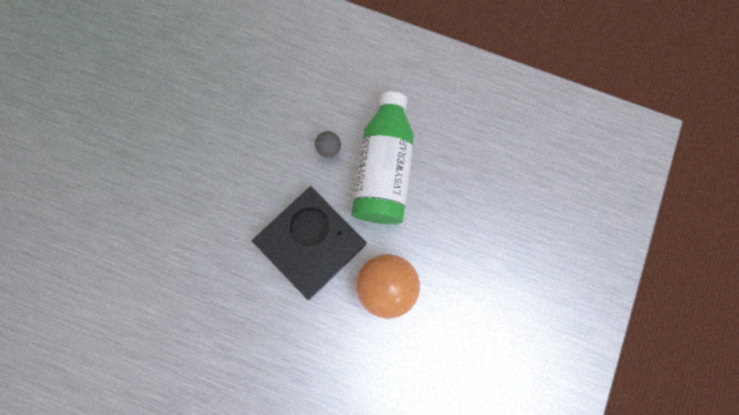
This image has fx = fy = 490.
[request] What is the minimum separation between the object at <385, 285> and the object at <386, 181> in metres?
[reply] 0.036
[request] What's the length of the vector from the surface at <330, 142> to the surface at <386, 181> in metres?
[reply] 0.081
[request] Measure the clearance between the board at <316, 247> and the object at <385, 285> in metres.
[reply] 0.017
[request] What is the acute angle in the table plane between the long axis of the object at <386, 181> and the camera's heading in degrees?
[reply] 3
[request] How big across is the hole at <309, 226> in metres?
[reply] 0.042
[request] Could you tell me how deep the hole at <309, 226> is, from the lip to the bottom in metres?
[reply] 0.017
